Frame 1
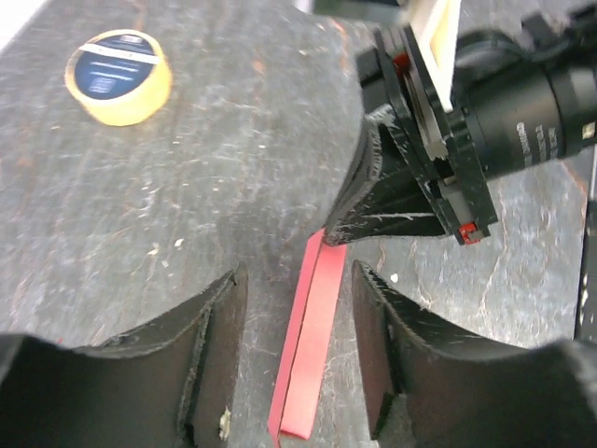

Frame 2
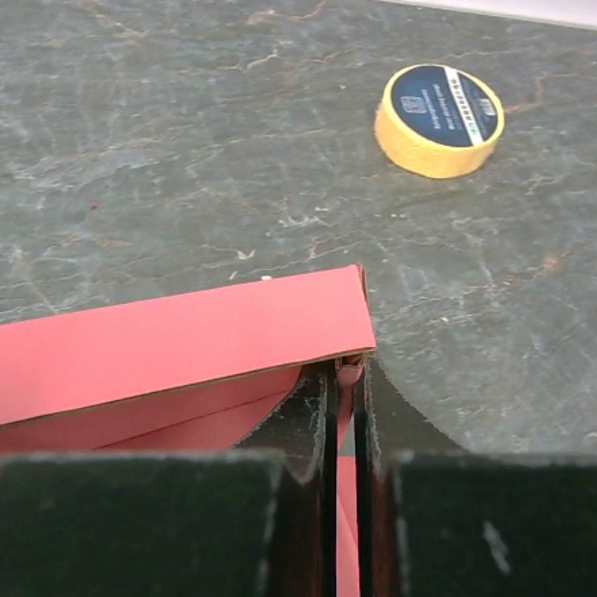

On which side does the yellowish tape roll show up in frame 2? right
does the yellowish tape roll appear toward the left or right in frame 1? left
